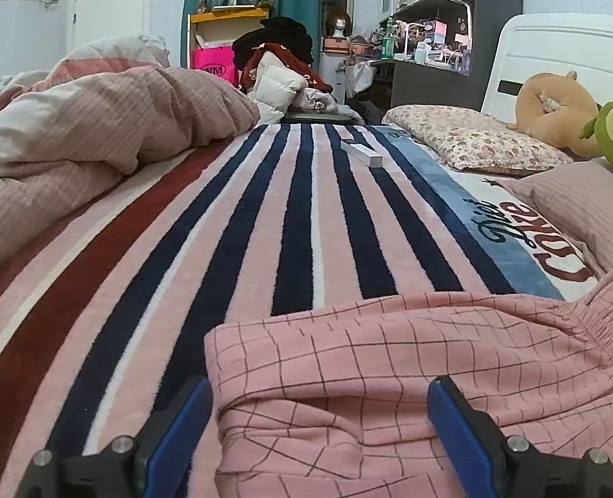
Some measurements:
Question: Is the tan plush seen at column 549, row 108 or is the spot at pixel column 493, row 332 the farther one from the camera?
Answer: It would be the tan plush seen at column 549, row 108.

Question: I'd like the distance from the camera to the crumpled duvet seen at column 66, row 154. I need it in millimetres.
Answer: Around 380 mm.

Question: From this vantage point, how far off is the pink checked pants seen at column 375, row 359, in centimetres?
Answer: The camera is 13.3 cm from the pink checked pants seen at column 375, row 359.

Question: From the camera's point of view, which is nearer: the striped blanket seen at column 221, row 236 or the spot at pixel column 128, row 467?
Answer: The spot at pixel column 128, row 467 is closer.

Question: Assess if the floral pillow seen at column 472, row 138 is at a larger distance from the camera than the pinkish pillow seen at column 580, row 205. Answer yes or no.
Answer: yes

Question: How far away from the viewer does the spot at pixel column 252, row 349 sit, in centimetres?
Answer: Somewhere near 14.3 cm.

